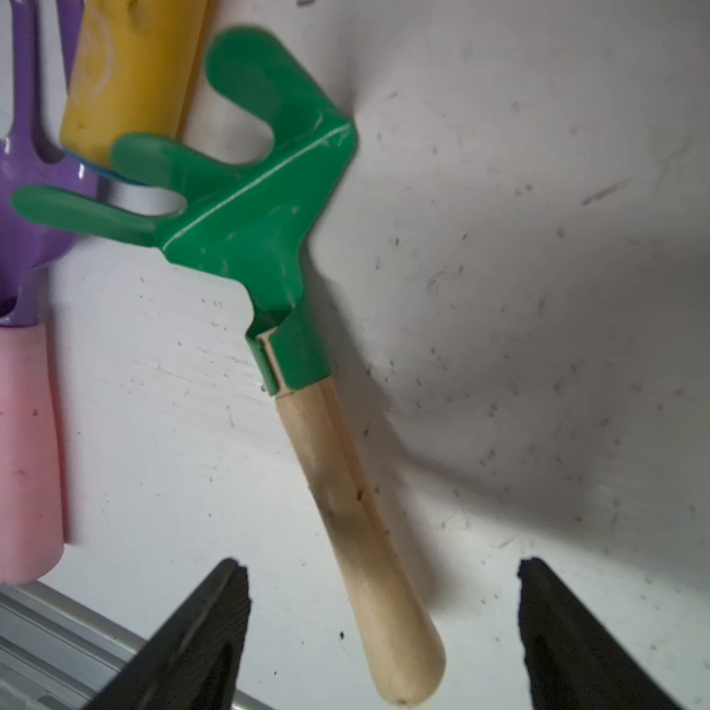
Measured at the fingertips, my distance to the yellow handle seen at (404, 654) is 1.3 inches.
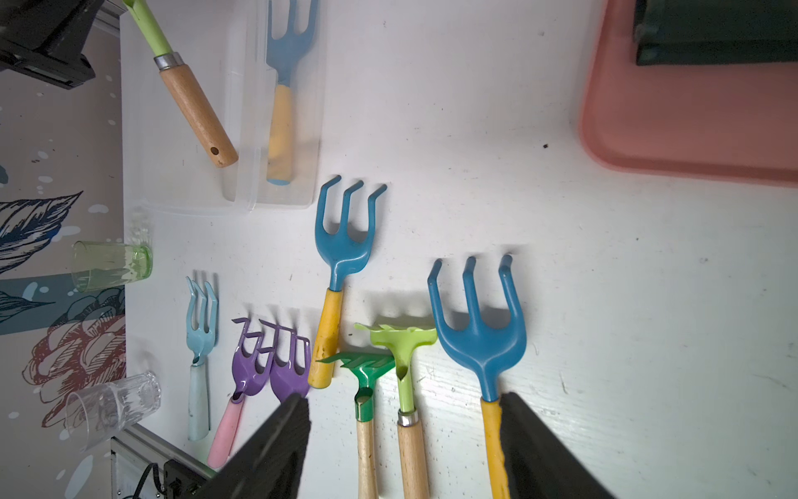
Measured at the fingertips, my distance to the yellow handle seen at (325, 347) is 8.6 inches.
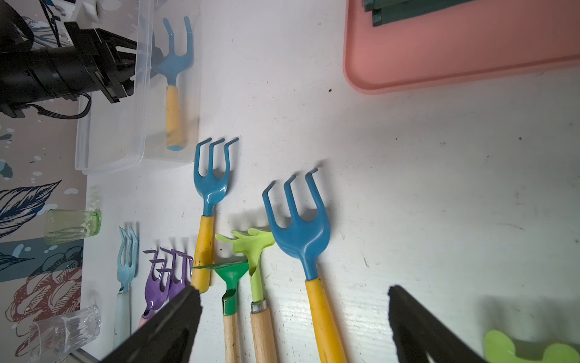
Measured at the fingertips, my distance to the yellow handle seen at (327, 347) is 5.6 inches.
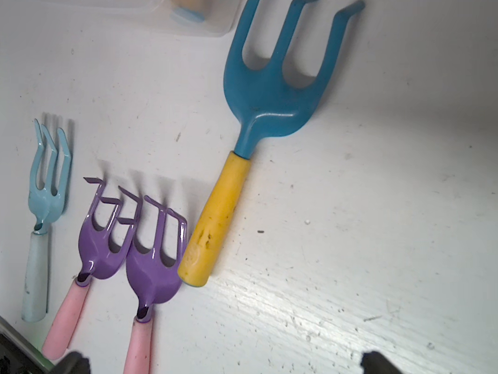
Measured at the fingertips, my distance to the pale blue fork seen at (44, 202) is 13.2 inches.
